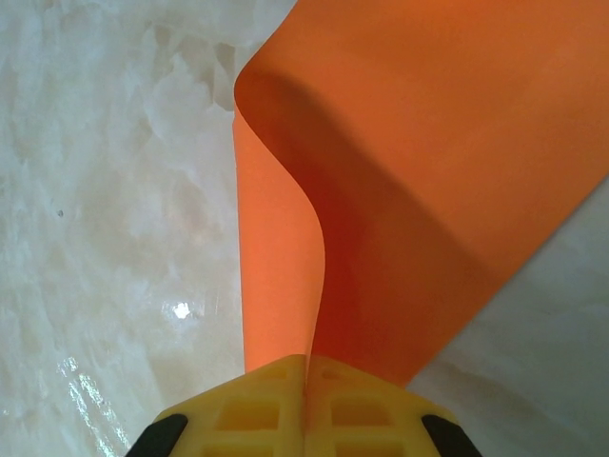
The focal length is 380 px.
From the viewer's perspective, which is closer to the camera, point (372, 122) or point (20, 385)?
point (372, 122)

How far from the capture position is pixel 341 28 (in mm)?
106

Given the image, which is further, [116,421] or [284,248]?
[116,421]

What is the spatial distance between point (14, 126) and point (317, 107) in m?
0.193

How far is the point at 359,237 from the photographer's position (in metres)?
0.103

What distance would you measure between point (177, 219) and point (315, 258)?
61mm

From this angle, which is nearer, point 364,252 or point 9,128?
point 364,252

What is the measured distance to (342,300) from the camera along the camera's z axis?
106 millimetres

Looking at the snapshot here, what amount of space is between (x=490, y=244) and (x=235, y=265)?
0.079 m

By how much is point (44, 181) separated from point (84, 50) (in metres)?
0.068

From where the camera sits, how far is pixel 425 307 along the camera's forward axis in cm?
9.5

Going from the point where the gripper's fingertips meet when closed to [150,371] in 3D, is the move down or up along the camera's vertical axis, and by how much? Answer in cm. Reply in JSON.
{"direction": "down", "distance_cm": 2.1}

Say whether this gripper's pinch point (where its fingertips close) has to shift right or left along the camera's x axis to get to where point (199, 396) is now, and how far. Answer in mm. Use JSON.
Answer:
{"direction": "left", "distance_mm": 21}

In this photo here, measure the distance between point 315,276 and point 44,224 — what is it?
0.522ft

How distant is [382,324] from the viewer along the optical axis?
0.101 metres

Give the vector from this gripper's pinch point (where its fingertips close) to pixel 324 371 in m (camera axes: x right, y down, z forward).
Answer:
(0.004, -0.005, -0.012)

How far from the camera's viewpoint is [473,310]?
0.090 metres

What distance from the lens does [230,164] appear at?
0.422ft

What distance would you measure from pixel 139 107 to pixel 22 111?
100mm

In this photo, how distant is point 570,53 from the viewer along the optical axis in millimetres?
80

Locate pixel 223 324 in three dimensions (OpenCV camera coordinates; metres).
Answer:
(-0.029, 0.032, 0.131)

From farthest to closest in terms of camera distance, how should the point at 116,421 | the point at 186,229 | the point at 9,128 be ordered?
the point at 9,128, the point at 116,421, the point at 186,229

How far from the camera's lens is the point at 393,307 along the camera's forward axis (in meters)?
0.099

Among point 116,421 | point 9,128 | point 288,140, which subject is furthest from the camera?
point 9,128

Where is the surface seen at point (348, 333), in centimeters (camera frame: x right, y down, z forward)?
(1.2, 2.8, 10.5)

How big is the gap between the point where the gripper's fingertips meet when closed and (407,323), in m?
0.029

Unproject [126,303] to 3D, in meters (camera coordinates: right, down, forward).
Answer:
(-0.076, 0.030, 0.157)
